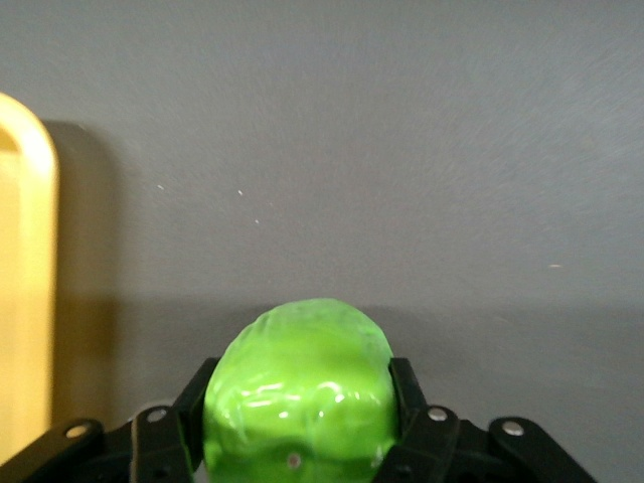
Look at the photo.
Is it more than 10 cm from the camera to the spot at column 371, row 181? yes
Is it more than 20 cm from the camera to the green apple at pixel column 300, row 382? no
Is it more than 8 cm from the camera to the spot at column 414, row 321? yes
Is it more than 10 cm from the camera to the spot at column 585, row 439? yes
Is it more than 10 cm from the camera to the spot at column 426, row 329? yes
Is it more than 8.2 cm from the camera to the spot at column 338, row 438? yes
